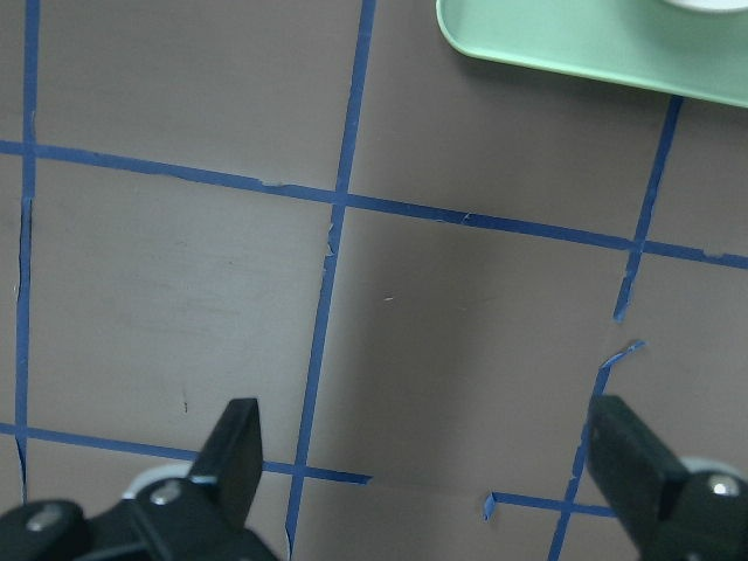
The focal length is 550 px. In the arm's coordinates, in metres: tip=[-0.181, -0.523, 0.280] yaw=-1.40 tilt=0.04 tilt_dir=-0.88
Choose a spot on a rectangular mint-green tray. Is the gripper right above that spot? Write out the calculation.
Rectangular mint-green tray: pixel (658, 46)
Going straight down, the gripper lands at: (394, 262)
Gap right in the image ≈ 0.194 m
Gap up in the image ≈ 0.157 m
Image right, in the arm's axes = (cos(yaw), sin(yaw)) = (cos(-1.40), sin(-1.40)) = (0.170, -0.985)
Image up, in the arm's axes = (-sin(yaw), cos(yaw)) = (0.985, 0.170)
Move = gap right × image right + gap up × image up = 0.194 × (0.170, -0.985) + 0.157 × (0.985, 0.170) = (0.188, -0.164) m
Goal = tip + move = (-0.181, -0.523) + (0.188, -0.164) = (0.007, -0.687) m
Length of the move = √(0.188² + (-0.164)²) = 0.249 m
Lined up (within 0.02 m)? 0.249 ≥ 0.02, so no
